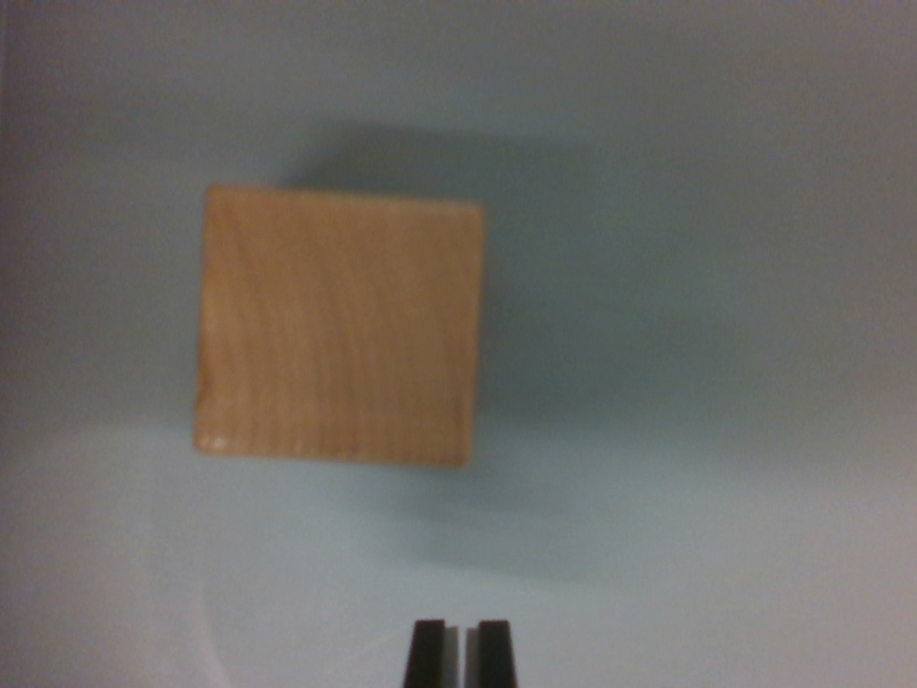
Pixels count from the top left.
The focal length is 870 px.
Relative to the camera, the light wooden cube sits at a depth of five inches.
